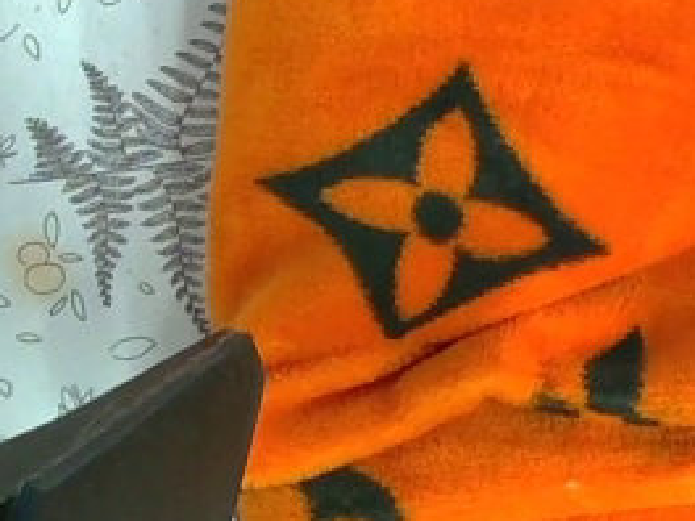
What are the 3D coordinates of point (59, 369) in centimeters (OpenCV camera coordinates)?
(-6.9, 2.6, 26.9)

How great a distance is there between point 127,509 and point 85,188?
171 mm

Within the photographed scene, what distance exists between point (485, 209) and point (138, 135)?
4.00 inches

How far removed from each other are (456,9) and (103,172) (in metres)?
0.11

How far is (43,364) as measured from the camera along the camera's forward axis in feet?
0.88

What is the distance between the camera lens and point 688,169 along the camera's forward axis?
0.21 meters

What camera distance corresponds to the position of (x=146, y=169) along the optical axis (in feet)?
0.90

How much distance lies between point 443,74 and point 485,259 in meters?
0.04

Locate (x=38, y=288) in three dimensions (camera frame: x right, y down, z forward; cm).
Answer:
(-7.4, 0.6, 26.9)

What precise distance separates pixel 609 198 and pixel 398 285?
0.05m

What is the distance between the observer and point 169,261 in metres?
0.27

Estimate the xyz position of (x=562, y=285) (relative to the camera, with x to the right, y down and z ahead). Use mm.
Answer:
(46, 5, 218)

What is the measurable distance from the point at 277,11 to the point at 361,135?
31 mm

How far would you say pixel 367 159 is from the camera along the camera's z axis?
0.22 metres

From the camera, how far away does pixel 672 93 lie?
212 mm

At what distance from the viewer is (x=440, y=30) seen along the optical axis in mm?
211

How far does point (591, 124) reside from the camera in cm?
21.1

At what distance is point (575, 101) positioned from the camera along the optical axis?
211 millimetres
